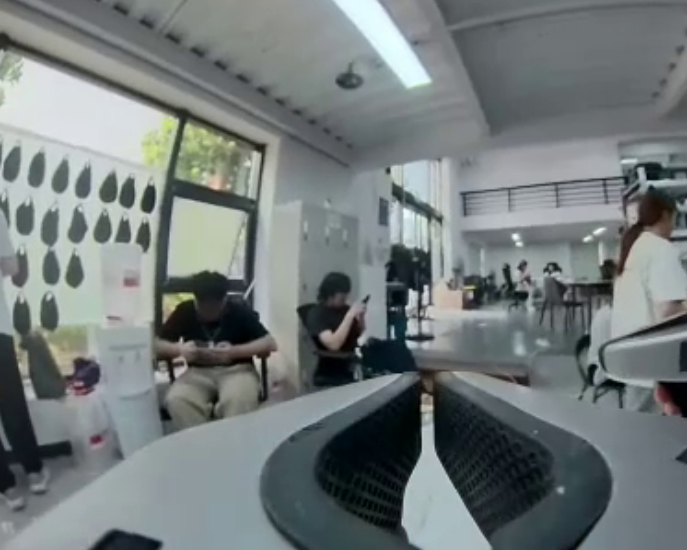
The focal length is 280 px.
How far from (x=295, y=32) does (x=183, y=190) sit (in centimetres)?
162.9

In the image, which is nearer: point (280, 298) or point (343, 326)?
point (343, 326)

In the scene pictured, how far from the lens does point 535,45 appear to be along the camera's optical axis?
131.5 cm

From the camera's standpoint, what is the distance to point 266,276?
2.835m

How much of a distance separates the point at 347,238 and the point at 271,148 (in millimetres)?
1307

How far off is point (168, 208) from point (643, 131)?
4624mm

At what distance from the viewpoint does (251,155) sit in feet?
9.728

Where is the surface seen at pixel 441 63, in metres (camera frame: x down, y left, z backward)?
(-1.720, -0.706, -1.757)

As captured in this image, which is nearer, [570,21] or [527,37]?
[570,21]

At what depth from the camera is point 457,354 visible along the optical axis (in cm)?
302.4

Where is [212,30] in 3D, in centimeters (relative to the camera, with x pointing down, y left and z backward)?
(-172.8, 109.5, -160.3)

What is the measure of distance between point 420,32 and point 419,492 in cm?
240.2

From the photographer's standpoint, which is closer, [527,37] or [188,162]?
[527,37]

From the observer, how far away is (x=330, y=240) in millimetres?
2870

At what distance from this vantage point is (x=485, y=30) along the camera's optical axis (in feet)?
4.351

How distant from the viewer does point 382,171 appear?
4467 millimetres

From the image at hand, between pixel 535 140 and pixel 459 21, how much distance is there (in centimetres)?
162.3

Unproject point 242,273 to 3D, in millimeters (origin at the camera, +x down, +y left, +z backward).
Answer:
(-7, 1057, -2961)

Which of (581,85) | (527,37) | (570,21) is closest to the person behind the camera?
(570,21)

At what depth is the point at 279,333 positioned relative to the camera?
2.682 m

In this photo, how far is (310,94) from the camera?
2.434 meters

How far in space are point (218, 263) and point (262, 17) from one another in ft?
7.070

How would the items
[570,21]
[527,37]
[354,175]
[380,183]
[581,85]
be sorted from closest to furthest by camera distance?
1. [570,21]
2. [527,37]
3. [581,85]
4. [354,175]
5. [380,183]
